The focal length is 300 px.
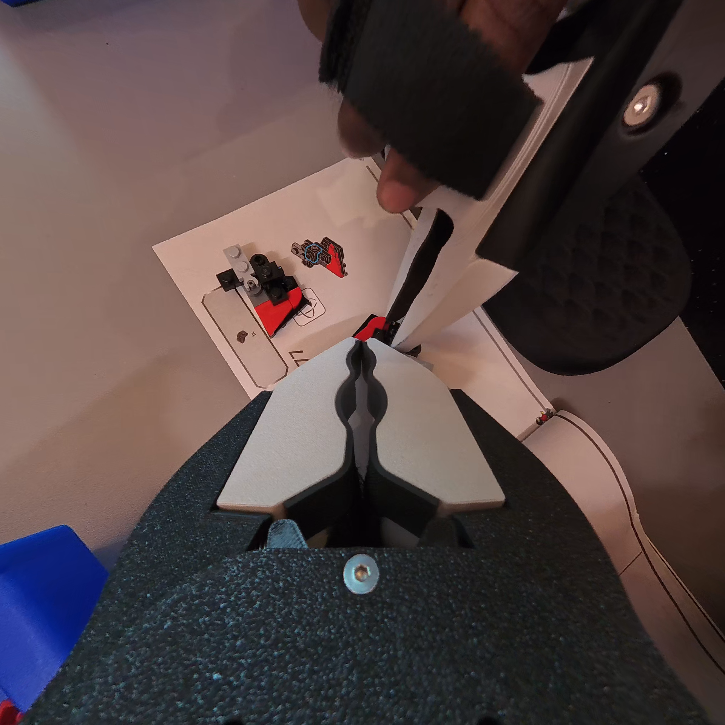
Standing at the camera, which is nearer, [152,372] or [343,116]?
[343,116]

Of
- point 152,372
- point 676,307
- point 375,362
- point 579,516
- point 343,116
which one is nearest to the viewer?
point 579,516

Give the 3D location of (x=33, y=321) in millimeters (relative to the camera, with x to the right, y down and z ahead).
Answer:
(-145, -18, 134)

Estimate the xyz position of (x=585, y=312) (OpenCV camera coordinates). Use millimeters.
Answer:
(116, -26, 158)

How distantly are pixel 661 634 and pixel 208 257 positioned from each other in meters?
0.29

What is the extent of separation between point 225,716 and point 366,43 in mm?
113

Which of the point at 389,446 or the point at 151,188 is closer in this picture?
the point at 389,446

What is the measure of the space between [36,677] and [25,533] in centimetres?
7.2

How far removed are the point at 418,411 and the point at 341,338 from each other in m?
0.08

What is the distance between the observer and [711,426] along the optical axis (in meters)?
0.18

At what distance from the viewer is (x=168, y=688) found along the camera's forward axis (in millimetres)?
39

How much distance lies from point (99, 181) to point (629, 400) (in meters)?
0.30

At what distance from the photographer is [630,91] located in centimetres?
5.4

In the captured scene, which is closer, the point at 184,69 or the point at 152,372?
the point at 152,372

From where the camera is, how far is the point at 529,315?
6.13 inches

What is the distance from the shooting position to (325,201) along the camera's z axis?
16.7 cm

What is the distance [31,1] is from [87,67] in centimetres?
4.7

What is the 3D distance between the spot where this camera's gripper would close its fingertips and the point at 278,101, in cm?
15.1

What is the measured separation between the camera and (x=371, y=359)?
0.12 meters

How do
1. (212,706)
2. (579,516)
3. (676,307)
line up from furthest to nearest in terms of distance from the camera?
(676,307)
(579,516)
(212,706)

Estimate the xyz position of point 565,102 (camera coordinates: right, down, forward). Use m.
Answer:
(0.043, -0.055, 0.064)

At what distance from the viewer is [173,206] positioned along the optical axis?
154mm

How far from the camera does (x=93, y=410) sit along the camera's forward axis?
13.2cm

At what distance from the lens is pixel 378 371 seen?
4.10 inches

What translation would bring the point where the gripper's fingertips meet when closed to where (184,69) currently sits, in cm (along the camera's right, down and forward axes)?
(-9.8, -15.3, 2.4)

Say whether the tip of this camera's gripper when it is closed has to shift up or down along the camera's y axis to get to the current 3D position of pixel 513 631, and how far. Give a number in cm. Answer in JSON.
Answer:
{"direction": "down", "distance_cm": 4.7}

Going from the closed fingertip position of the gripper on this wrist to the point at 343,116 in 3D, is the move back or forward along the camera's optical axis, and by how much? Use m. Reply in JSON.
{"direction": "back", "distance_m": 0.061}
